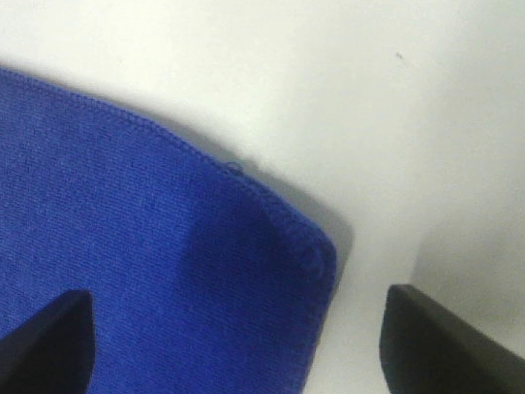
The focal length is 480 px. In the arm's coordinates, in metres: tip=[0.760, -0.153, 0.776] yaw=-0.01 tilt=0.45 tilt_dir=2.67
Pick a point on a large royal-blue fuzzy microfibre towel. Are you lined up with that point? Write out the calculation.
Large royal-blue fuzzy microfibre towel: at (58, 191)
Spot straight below the gripper: (275, 280)
Gap right in the image ≈ -0.084 m
Gap up in the image ≈ 0.022 m
Image right, in the arm's axes = (cos(yaw), sin(yaw)) = (cos(-0.01), sin(-0.01)) = (1.000, -0.010)
Image up, in the arm's axes = (-sin(yaw), cos(yaw)) = (0.010, 1.000)
Move = gap right × image right + gap up × image up = -0.084 × (1.000, -0.010) + 0.022 × (0.010, 1.000) = (-0.084, 0.023) m
Goal = tip + move = (0.760, -0.153) + (-0.084, 0.023) = (0.676, -0.130) m
Length of the move = √((-0.084)² + 0.023²) = 0.087 m
Lined up (within 0.02 m)? 0.087 ≥ 0.02, so no
